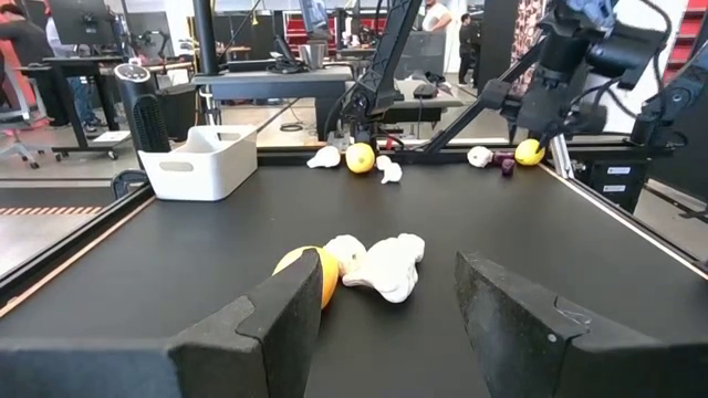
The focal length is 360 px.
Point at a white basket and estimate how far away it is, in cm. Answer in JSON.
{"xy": [195, 173], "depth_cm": 58.2}
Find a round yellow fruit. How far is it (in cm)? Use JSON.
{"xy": [360, 155], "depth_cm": 67.8}
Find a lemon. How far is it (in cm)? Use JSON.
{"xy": [527, 156], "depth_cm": 70.3}
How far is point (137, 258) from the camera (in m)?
0.440
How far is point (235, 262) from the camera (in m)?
0.424
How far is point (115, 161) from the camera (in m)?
3.664
